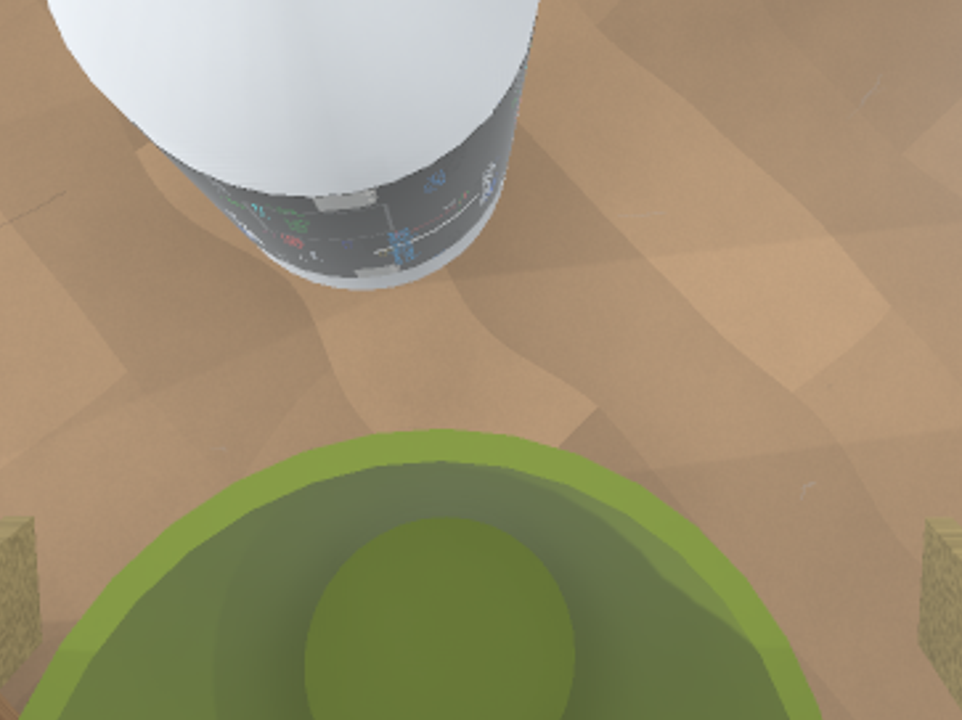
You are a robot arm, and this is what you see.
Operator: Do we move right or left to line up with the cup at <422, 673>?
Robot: Left.
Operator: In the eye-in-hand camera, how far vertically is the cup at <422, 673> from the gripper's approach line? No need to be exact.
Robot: 5 centimetres down.
